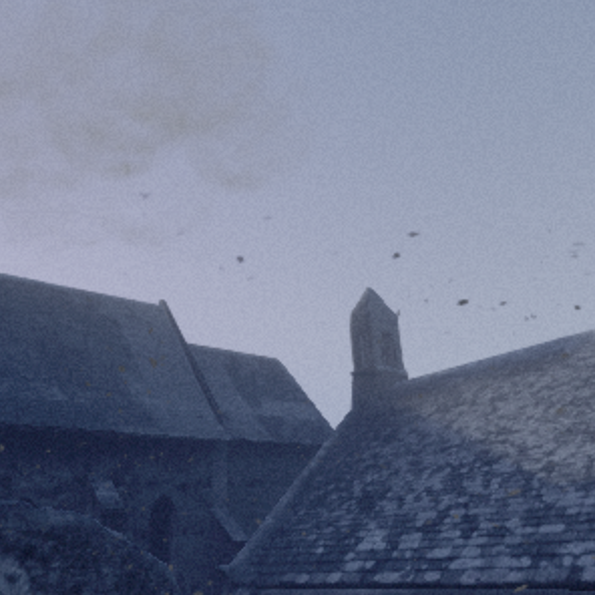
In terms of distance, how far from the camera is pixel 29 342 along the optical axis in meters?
21.1

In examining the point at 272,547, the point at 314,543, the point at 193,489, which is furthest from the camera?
the point at 193,489

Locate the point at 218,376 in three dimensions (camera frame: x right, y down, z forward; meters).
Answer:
(-3.20, 3.19, 26.38)

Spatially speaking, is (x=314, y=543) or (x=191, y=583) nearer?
(x=314, y=543)

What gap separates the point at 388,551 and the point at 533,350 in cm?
824

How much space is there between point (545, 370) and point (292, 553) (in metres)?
9.03

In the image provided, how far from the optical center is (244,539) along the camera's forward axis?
2052 centimetres

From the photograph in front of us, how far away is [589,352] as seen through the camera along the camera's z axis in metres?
18.5

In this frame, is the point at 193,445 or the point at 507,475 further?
the point at 193,445

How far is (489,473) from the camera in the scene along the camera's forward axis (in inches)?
641

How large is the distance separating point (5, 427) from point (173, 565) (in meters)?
6.86

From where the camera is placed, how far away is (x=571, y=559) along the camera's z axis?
1245 centimetres

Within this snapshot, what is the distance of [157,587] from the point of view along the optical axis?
1458cm

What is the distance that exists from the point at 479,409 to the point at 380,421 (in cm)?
424

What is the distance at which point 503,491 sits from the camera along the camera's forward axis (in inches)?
605

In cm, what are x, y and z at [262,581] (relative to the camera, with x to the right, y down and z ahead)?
(-96, 784, 1827)

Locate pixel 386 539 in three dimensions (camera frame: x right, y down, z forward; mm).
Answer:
(2264, 6063, 16516)

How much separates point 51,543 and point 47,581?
2.31 feet

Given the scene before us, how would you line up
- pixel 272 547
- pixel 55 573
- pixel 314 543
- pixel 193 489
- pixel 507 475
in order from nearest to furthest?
pixel 55 573 → pixel 507 475 → pixel 314 543 → pixel 272 547 → pixel 193 489

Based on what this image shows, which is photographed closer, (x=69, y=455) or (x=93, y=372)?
(x=69, y=455)

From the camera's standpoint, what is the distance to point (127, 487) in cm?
1976

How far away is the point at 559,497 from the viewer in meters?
14.1

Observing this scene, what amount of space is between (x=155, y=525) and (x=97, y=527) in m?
6.51
